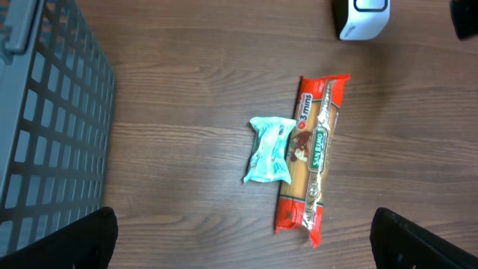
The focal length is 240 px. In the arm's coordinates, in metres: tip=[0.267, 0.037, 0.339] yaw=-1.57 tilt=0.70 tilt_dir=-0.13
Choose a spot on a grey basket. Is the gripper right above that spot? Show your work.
Grey basket: at (57, 75)
Where the gripper would land: (218, 199)
Offset right in the picture ≈ -0.179 m
Offset up in the picture ≈ 0.130 m
Picture right, in the arm's axes = (cos(yaw), sin(yaw)) = (cos(-1.57), sin(-1.57)) = (0.001, -1.000)
Picture up, in the arm's axes = (-sin(yaw), cos(yaw)) = (1.000, 0.001)
Move = offset right × picture right + offset up × picture up = -0.179 × (0.001, -1.000) + 0.130 × (1.000, 0.001) = (0.130, 0.179) m
Goal = tip + move = (0.267, 0.037) + (0.130, 0.179) = (0.397, 0.216) m
Distance to move = √(0.130² + 0.179²) = 0.221 m
Lined up (within 0.02 m)? 0.221 ≥ 0.02, so no
